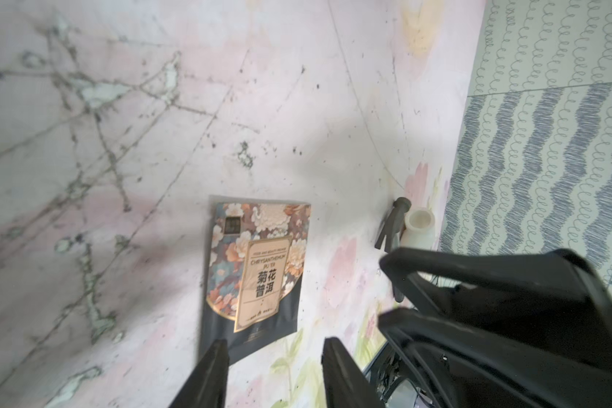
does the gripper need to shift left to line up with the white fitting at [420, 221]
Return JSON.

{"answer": false}

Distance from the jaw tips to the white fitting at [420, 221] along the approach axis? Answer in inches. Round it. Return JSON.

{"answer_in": 9}

